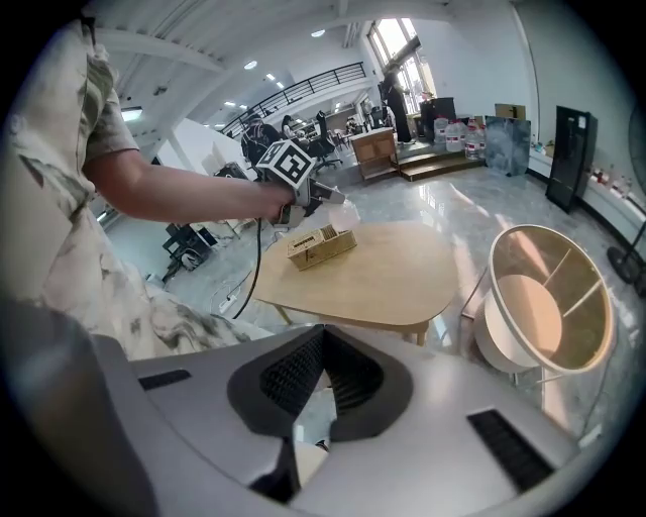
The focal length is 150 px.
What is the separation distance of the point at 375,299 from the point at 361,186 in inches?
95.93

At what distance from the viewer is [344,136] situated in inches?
191.82

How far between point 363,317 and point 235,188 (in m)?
0.49

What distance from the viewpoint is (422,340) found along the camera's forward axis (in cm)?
60.1

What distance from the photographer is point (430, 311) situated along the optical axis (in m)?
0.39

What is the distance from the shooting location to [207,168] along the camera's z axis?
2.91 meters

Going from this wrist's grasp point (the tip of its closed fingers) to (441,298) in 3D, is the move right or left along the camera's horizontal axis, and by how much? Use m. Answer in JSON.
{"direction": "right", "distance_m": 0.365}

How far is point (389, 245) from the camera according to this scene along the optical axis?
636 mm

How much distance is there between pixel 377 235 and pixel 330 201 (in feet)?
1.45

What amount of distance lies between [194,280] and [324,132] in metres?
3.95

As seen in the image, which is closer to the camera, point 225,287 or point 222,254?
point 225,287

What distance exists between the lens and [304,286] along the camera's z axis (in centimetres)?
66.1

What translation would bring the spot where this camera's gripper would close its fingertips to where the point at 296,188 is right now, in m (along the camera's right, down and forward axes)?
(-0.047, -0.169, 0.159)

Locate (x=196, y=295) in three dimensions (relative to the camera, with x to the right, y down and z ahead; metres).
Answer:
(-2.131, 0.723, 2.031)

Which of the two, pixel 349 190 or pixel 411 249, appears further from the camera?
pixel 349 190

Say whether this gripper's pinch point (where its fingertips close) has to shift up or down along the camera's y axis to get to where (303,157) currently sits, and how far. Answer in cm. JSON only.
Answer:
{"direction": "up", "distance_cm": 22.5}

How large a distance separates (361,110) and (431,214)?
22.375 feet

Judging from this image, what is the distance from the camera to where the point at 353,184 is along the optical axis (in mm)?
2706

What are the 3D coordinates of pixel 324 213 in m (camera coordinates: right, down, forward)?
(-0.019, -0.570, 2.259)

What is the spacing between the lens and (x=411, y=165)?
215.0cm

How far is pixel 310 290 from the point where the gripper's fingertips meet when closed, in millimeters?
541

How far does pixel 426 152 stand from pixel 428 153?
10.0 cm

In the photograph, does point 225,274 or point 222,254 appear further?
point 222,254

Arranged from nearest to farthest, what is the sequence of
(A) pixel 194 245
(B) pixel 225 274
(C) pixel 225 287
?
(C) pixel 225 287, (B) pixel 225 274, (A) pixel 194 245

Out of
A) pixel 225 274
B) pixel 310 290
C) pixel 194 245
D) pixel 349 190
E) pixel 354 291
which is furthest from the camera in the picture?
pixel 194 245

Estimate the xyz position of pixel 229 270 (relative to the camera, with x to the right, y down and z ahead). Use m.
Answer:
(-1.494, 0.289, 2.146)

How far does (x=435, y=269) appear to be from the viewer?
47.1 cm
